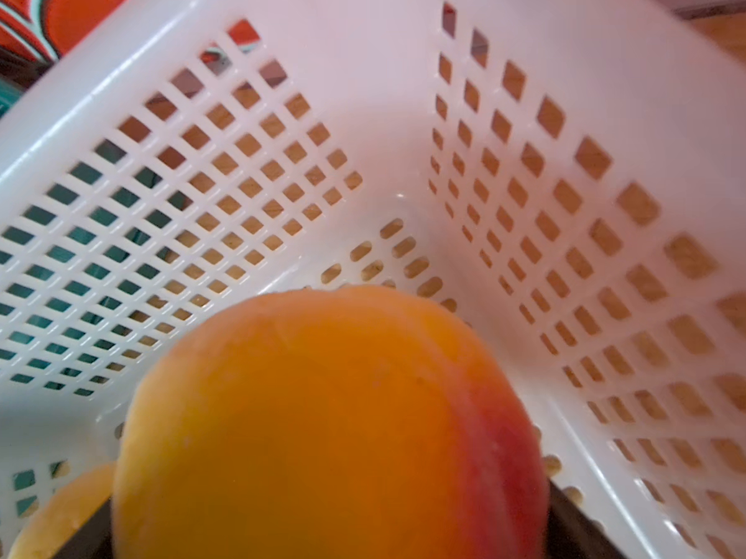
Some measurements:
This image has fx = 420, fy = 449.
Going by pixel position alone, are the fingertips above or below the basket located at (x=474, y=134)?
Below.
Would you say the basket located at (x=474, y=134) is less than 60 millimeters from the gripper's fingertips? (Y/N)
N.
